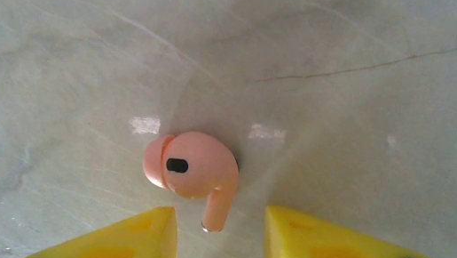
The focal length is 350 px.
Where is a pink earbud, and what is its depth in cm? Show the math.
Pixel: (191, 163)
Endpoints: (158, 137), (232, 203)
Apparent size = √((232 − 158)² + (203 − 137)²) = 99 px
True size ≈ 2.5 cm
Depth = focal length × true size ÷ apparent size = 350 × 2.5 ÷ 99 = 8.8 cm
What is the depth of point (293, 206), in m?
0.091
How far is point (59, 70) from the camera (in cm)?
8.6
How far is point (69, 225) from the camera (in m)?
0.116
